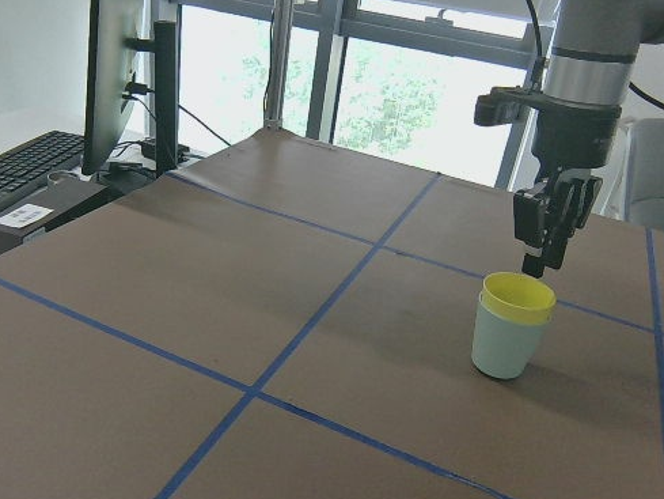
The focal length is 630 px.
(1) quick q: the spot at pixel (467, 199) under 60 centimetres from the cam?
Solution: No.
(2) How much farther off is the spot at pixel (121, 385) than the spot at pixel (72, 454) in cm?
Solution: 8.5
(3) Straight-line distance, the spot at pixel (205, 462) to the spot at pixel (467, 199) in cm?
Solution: 79.7
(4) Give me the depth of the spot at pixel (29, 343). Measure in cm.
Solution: 65.0
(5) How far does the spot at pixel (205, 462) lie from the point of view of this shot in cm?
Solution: 54.9
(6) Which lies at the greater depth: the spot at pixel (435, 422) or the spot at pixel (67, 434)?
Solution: spot at pixel (435, 422)
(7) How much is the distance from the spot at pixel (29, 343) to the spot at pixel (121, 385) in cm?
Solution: 12.1
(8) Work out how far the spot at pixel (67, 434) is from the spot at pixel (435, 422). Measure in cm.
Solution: 35.2
